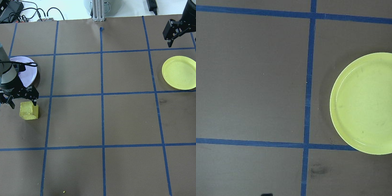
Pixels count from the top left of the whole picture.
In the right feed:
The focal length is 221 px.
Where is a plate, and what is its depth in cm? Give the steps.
Position in the image: (380, 102)
Edges: (380, 52), (380, 154)
Span in pixels = 154 - 52 = 102 px
Real span ~ 18.7 cm
Depth = focal length * real span / span in pixels = 221 * 18.7 / 102 = 40.5 cm
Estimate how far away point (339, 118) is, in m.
0.41
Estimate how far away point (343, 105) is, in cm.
41.3
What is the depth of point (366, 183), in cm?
43.9
